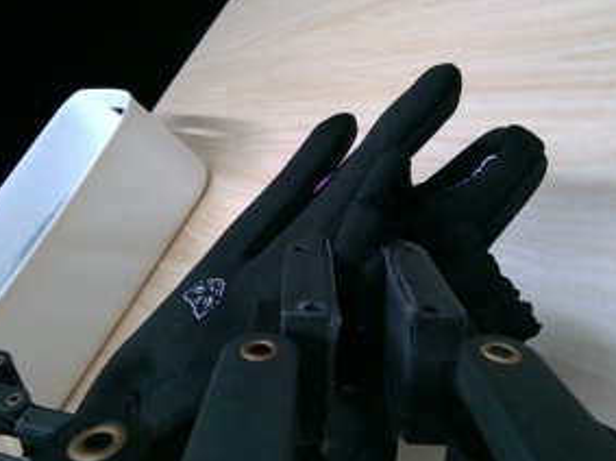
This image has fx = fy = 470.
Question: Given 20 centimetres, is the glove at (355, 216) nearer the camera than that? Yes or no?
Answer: yes

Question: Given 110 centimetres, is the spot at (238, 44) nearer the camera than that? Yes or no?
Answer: yes

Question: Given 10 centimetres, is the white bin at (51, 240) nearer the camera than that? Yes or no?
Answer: no

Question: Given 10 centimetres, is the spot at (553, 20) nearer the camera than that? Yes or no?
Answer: no

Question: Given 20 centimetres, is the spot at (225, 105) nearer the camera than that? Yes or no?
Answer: no

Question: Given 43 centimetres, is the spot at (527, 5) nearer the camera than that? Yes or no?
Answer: yes

